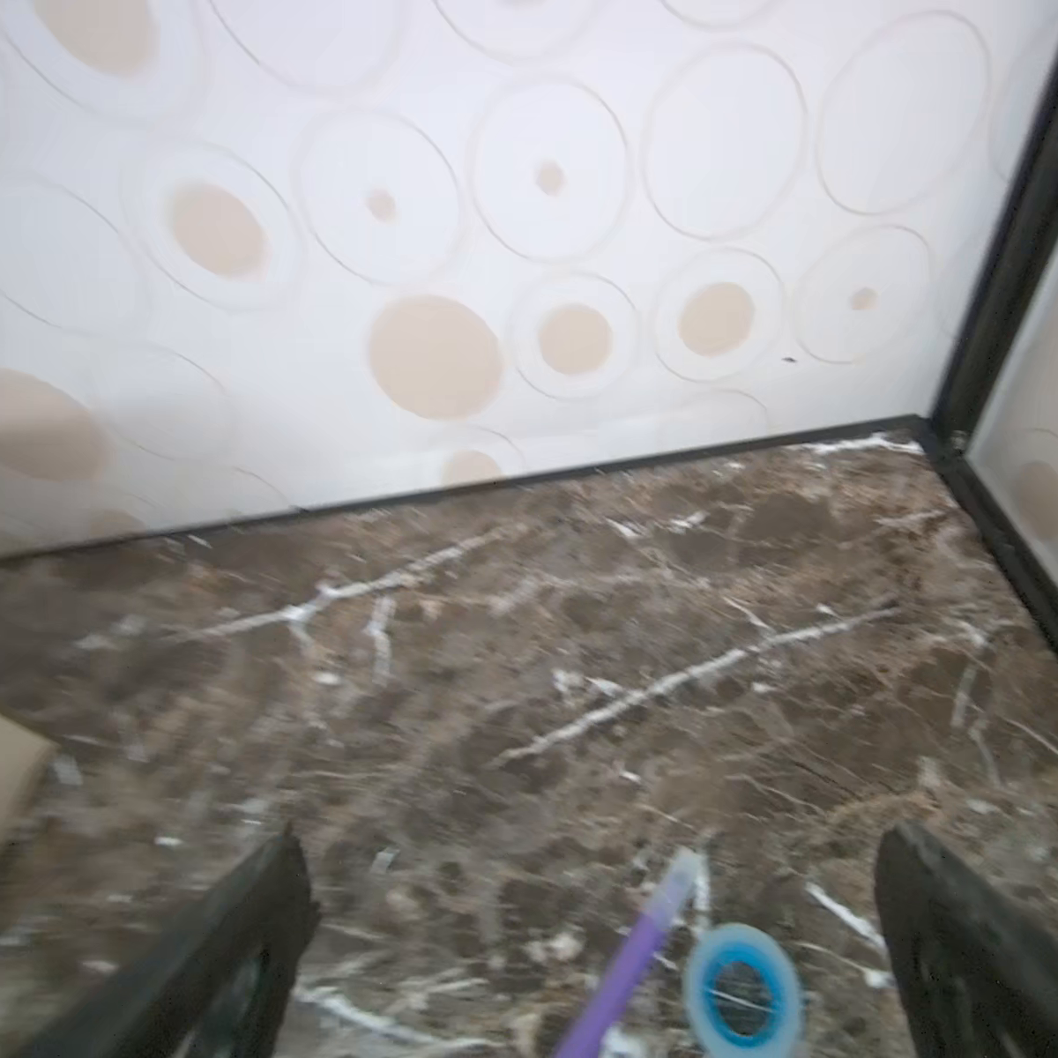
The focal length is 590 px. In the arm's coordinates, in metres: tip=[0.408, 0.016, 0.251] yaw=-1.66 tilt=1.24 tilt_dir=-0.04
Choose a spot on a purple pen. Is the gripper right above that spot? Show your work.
Purple pen: pixel (630, 954)
Going straight down, the gripper lands at: (665, 1044)
Gap right in the image ~ -0.013 m
Gap up in the image ~ 0.030 m
Image right, in the arm's axes = (cos(yaw), sin(yaw)) = (cos(-1.66), sin(-1.66)) = (-0.089, -0.996)
Image up, in the arm's axes = (-sin(yaw), cos(yaw)) = (0.996, -0.089)
Move = gap right * image right + gap up * image up = -0.013 * (-0.089, -0.996) + 0.030 * (0.996, -0.089) = (0.031, 0.010) m
Target = tip + move = (0.408, 0.016) + (0.031, 0.010) = (0.439, 0.026) m
Distance to move = sqrt(0.031**2 + 0.010**2) = 0.033 m
Lined up (within 0.02 m)? 0.033 >= 0.02, so no
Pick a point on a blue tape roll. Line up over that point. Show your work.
Blue tape roll: pixel (745, 985)
Going straight down, the gripper lands at: (665, 1044)
Gap right in the image ~ 0.039 m
Gap up in the image ~ 0.019 m
Image right, in the arm's axes = (cos(yaw), sin(yaw)) = (cos(-1.66), sin(-1.66)) = (-0.089, -0.996)
Image up, in the arm's axes = (-sin(yaw), cos(yaw)) = (0.996, -0.089)
Move = gap right * image right + gap up * image up = 0.039 * (-0.089, -0.996) + 0.019 * (0.996, -0.089) = (0.015, -0.041) m
Target = tip + move = (0.408, 0.016) + (0.015, -0.041) = (0.423, -0.025) m
Distance to move = sqrt(0.015**2 + (-0.041)**2) = 0.044 m
Already lined up (within 0.02 m)? 0.044 >= 0.02, so no
